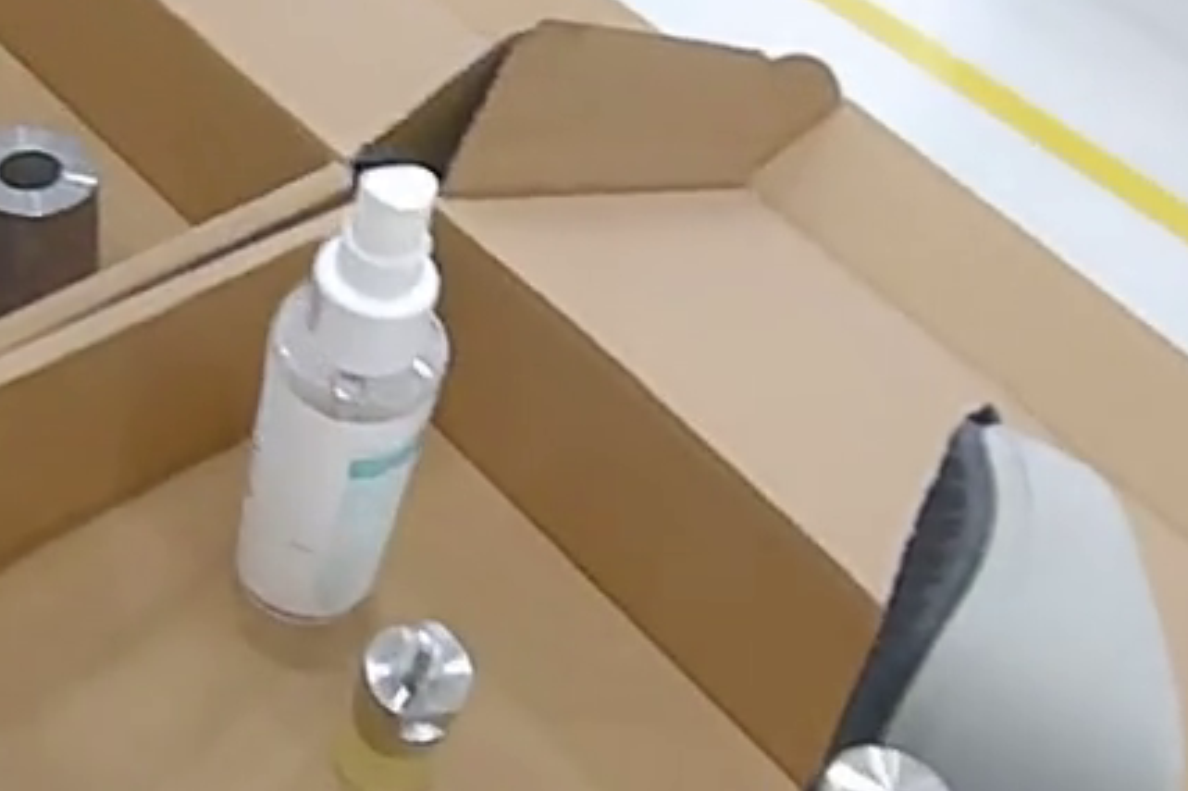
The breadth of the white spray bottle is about 4cm.
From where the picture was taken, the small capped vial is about 30cm away.
